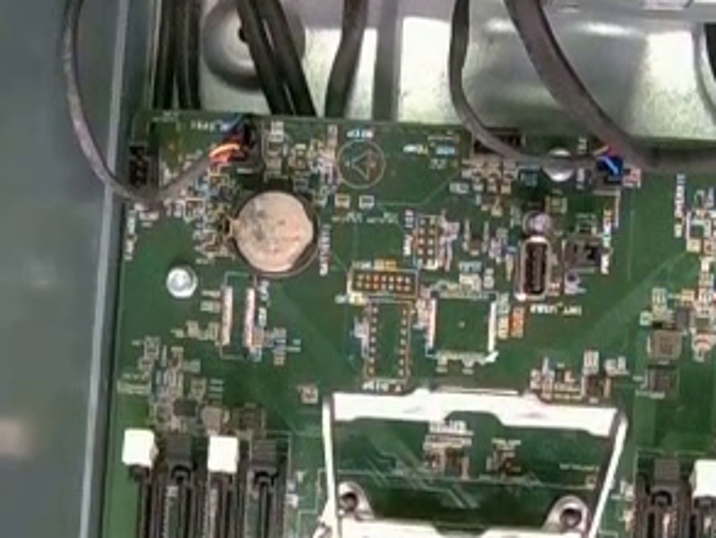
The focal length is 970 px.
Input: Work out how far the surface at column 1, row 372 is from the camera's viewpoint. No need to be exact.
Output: Depth: 20 centimetres.
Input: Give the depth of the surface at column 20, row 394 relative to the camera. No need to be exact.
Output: Close to 21 centimetres.
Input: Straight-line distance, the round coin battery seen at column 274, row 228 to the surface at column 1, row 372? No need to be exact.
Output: Looks like 8 centimetres.
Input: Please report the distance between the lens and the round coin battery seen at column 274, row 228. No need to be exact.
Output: About 24 centimetres from the camera.
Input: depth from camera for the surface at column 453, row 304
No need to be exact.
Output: Close to 25 centimetres.
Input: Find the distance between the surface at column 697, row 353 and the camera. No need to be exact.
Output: The camera is 24 centimetres from the surface at column 697, row 353.
